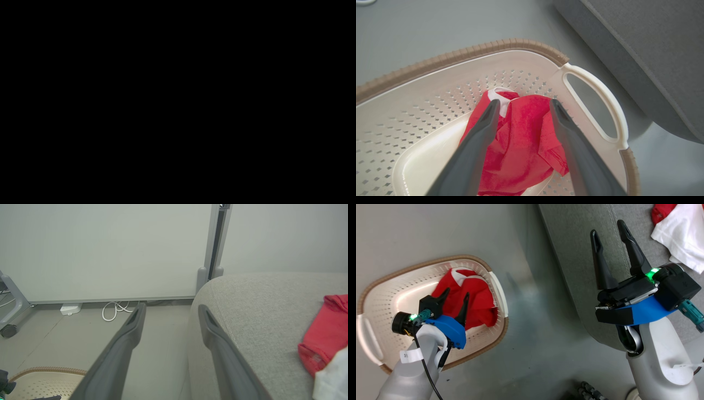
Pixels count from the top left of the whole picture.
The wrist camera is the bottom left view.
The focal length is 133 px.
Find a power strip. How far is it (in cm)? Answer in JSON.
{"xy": [70, 309], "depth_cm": 72.4}
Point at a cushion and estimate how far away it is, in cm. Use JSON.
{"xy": [261, 313], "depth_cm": 20.0}
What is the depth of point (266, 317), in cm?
19.1
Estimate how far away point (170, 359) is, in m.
0.519
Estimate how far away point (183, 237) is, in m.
0.534
